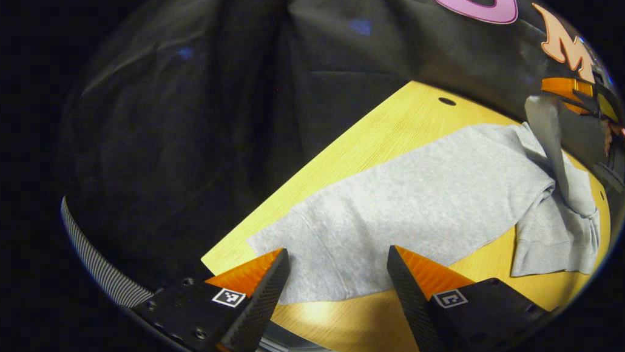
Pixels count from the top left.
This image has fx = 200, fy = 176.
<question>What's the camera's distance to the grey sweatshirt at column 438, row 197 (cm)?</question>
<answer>The grey sweatshirt at column 438, row 197 sits about 18.8 cm away.</answer>
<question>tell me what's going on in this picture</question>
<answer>a gripper with orange and black fingers is held over a light grey piece of clothing lying on a wooden surface, with black material behind it.</answer>
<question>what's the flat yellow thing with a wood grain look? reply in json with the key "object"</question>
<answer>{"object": "table"}</answer>
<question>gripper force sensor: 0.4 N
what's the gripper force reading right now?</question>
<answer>0.4 N</answer>
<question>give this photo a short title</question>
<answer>gripper above grey clothing</answer>
